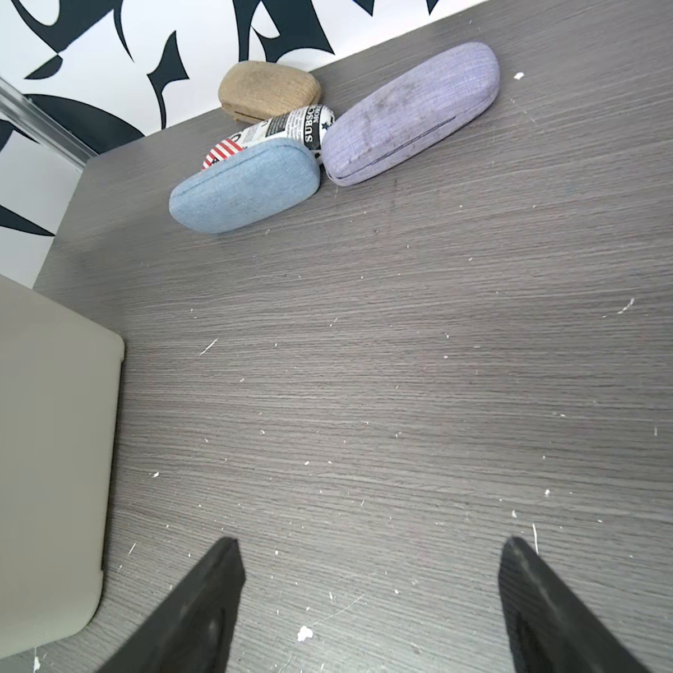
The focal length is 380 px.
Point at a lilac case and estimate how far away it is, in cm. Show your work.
Position in the image: (415, 110)
Endpoints: (324, 163), (497, 63)
Apparent span = √((497 - 324)² + (163 - 63)²) = 200 px
Physical span ≈ 15.8 cm
Distance = focal length · physical span / apparent span = 380 · 15.8 / 200 = 30.0 cm
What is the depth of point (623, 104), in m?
0.27
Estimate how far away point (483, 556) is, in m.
0.21
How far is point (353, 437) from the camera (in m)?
0.27
